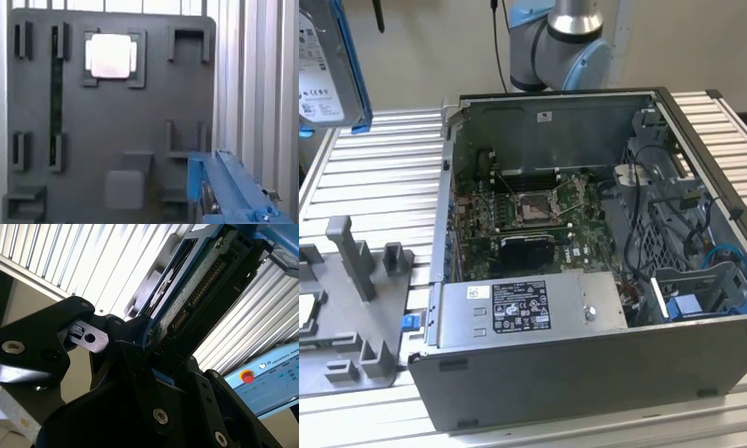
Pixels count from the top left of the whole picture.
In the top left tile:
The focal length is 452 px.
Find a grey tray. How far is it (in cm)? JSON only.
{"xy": [83, 158], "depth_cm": 45.1}
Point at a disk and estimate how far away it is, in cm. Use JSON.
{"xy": [237, 210], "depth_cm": 16.6}
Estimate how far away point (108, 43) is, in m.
0.439
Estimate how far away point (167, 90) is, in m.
0.455
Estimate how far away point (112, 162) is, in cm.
45.3
